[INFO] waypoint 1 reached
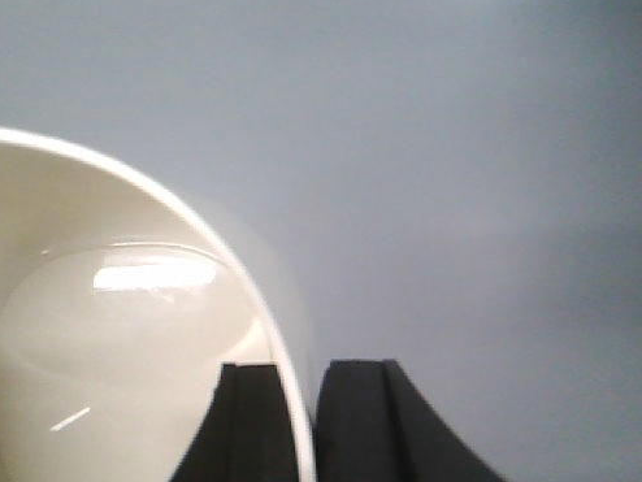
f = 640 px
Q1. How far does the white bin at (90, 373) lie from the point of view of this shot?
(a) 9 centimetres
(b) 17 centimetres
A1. b

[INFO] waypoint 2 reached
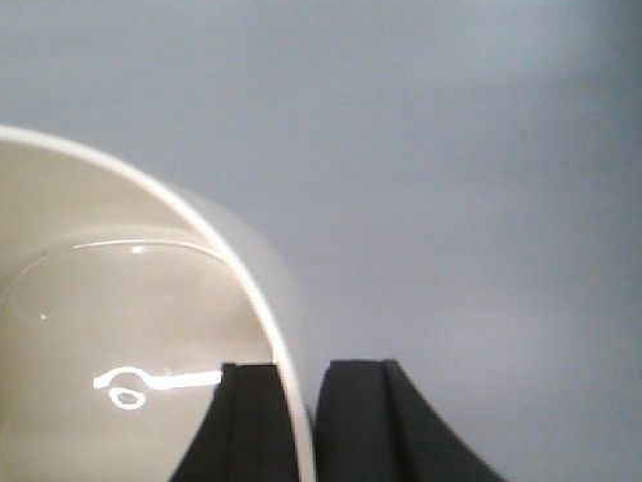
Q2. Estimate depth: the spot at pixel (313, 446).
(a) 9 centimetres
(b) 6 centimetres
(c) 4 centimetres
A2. a

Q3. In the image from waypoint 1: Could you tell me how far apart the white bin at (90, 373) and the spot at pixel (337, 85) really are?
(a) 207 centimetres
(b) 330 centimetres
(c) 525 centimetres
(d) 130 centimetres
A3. d

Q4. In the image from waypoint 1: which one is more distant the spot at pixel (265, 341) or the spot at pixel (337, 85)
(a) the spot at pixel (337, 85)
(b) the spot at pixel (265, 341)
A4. a

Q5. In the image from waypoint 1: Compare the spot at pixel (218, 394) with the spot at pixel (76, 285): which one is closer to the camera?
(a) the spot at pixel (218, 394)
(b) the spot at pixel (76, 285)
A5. a

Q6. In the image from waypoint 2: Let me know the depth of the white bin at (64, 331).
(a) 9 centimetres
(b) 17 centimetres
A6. b

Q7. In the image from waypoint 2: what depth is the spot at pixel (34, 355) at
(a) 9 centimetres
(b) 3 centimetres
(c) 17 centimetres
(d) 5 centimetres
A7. c

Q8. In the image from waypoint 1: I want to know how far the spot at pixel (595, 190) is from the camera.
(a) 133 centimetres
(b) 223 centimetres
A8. a

